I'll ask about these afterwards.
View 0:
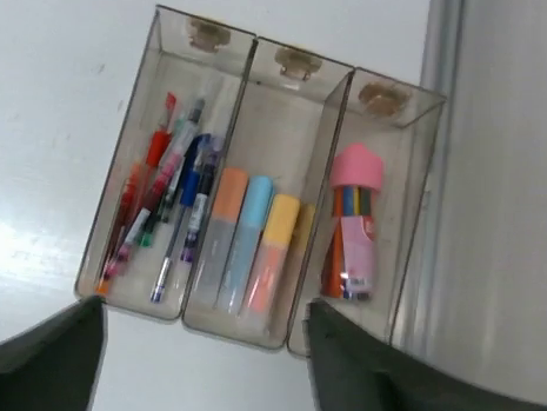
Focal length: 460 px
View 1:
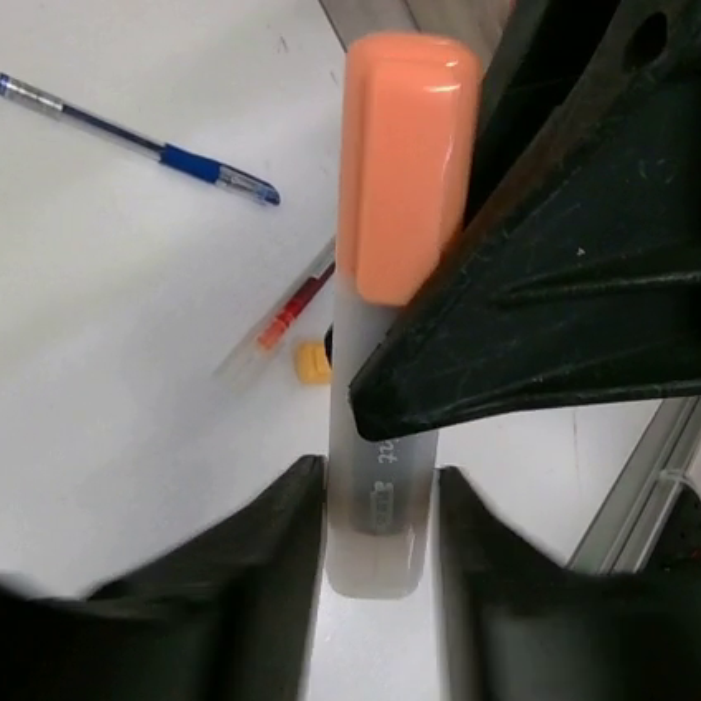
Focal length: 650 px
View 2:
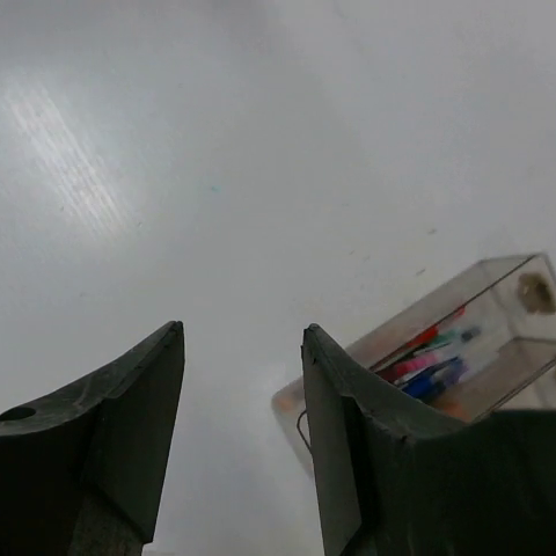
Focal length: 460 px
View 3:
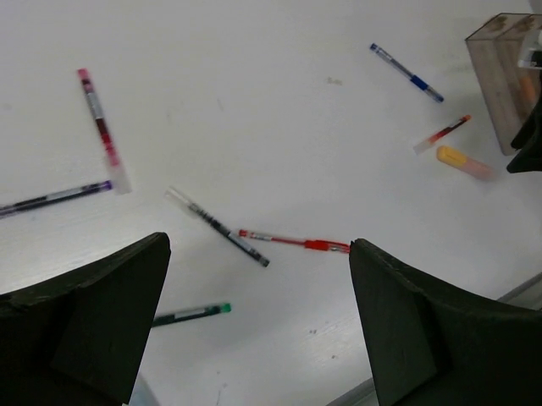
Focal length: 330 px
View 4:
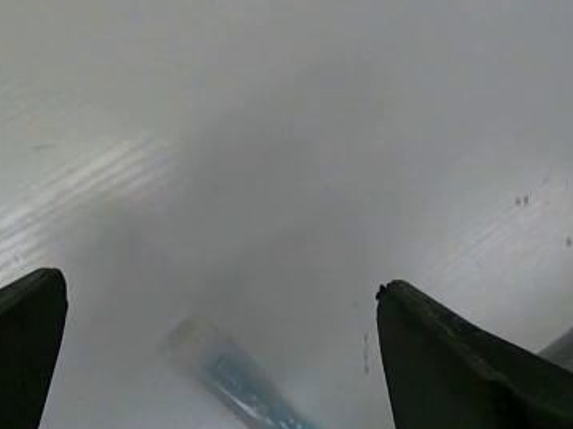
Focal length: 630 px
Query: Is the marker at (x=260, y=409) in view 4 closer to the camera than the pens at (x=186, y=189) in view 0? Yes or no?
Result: Yes
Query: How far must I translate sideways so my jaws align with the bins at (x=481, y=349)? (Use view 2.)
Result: 0.196 m to the right
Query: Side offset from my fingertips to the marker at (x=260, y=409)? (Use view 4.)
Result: 0.014 m to the right
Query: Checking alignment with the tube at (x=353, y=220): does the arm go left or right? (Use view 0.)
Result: Right
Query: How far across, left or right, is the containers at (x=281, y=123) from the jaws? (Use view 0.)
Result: 0.057 m to the right
